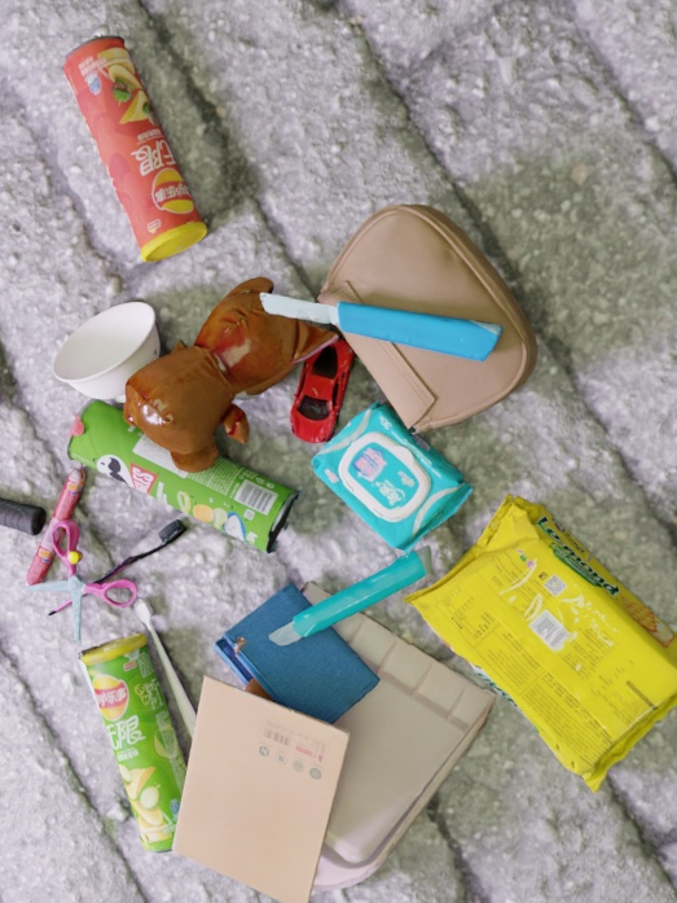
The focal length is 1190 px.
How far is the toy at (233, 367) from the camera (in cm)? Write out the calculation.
Edge pixels: (271, 281), (135, 427)
Real size ≈ 19.2 cm
Size in the image = √((271 - 135)² + (427 - 281)²) = 200 px
Distance = focal length × real size / size in the image = 1190 × 19.2 / 200 = 114.2 cm
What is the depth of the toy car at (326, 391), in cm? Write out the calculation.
Edge pixels: (340, 338), (311, 443)
Real size ≈ 10.6 cm
Size in the image = √((340 - 311)² + (443 - 338)²) = 109 px
Distance = focal length × real size / size in the image = 1190 × 10.6 / 109 = 115.7 cm
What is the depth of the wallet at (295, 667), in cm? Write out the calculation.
Edge pixels: (251, 611), (343, 716)
Real size ≈ 13.4 cm
Size in the image = √((343 - 251)² + (716 - 611)²) = 140 px
Distance = focal length × real size / size in the image = 1190 × 13.4 / 140 = 113.9 cm
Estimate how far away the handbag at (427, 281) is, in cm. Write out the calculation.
Edge pixels: (363, 221), (491, 407)
Real size ≈ 20.8 cm
Size in the image = √((491 - 363)² + (407 - 221)²) = 226 px
Distance = focal length × real size / size in the image = 1190 × 20.8 / 226 = 109.5 cm
